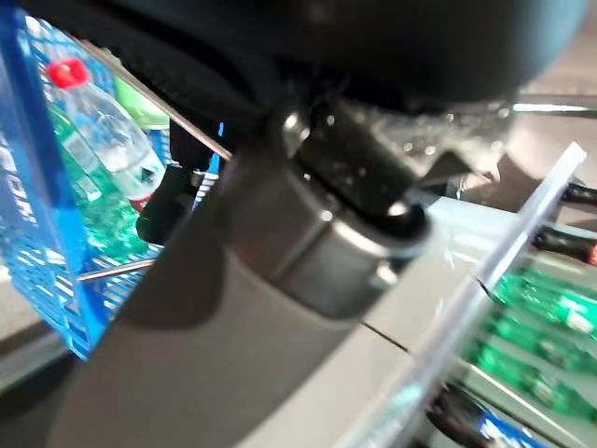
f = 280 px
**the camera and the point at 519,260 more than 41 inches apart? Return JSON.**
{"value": false}

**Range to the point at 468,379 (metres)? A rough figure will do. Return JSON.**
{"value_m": 0.57}

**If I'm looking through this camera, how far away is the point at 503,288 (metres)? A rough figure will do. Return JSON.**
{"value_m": 0.48}

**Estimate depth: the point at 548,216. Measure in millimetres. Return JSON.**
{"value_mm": 561}

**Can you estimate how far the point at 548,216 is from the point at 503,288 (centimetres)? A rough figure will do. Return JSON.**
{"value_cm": 22}

